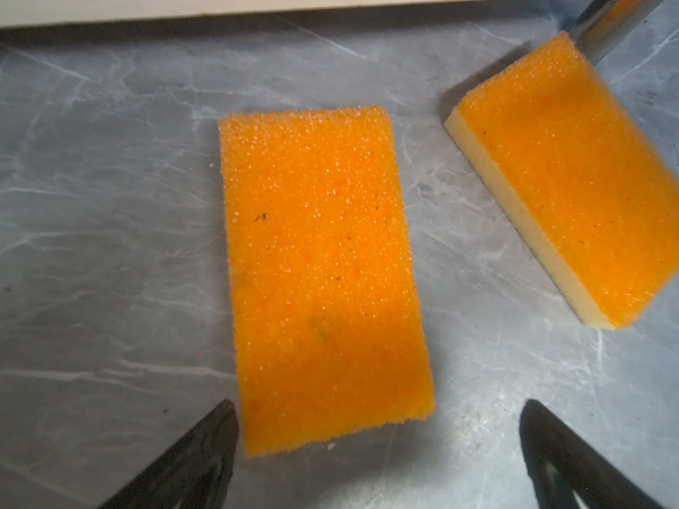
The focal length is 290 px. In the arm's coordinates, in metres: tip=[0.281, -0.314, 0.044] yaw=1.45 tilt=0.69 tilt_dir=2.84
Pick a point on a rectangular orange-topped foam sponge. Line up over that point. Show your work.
Rectangular orange-topped foam sponge: pixel (334, 373)
Spot straight below the gripper: (373, 411)
Error right in the image ≈ -0.015 m
Error up in the image ≈ 0.012 m
Image right, in the arm's axes = (cos(yaw), sin(yaw)) = (cos(1.45), sin(1.45)) = (0.121, 0.993)
Image up, in the arm's axes = (-sin(yaw), cos(yaw)) = (-0.993, 0.121)
Move = error right * image right + error up * image up = -0.015 * (0.121, 0.993) + 0.012 * (-0.993, 0.121) = (-0.014, -0.013) m
Target = tip + move = (0.281, -0.314) + (-0.014, -0.013) = (0.267, -0.327) m
Length of the move = sqrt((-0.014)^2 + (-0.013)^2) = 0.019 m
Already lined up (within 0.02 m)? 0.019 < 0.02, so yes
